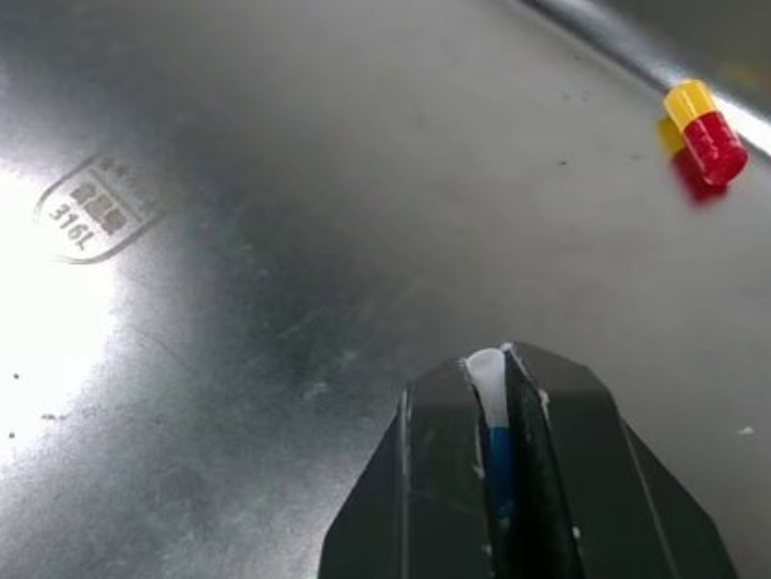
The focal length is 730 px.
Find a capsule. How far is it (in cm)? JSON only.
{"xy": [710, 141], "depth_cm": 12.0}
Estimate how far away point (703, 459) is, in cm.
10.0
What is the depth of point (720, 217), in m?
0.118
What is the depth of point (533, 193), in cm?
12.0
